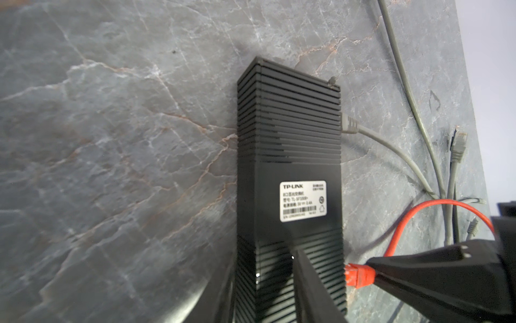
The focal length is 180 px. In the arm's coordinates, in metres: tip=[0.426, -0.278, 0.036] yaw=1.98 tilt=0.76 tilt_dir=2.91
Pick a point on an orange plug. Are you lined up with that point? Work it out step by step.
Orange plug: at (361, 275)
Spot straight below the gripper: (259, 264)
Gap right in the image: about 0.087 m
Gap up in the image: about -0.026 m
Image right, in the arm's axes = (cos(yaw), sin(yaw)) = (cos(1.98), sin(1.98)) = (-0.398, 0.917)
Image up, in the arm's axes = (-sin(yaw), cos(yaw)) = (-0.917, -0.398)
Move = gap right * image right + gap up * image up = 0.087 * (-0.398, 0.917) + (-0.026) * (-0.917, -0.398) = (-0.011, 0.090) m
Target = tip + move = (0.426, -0.278) + (-0.011, 0.090) = (0.415, -0.188) m
Distance to move = sqrt((-0.011)^2 + 0.090^2) = 0.091 m
Lined up (within 0.02 m)? 0.091 >= 0.02, so no
